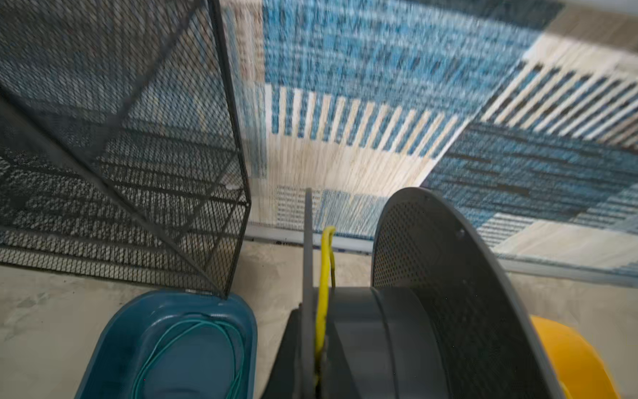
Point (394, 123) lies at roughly 259 millimetres from the camera.
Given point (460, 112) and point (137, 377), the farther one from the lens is point (137, 377).
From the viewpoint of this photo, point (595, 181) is 315 millimetres away.
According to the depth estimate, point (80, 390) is 235 millimetres from the camera.
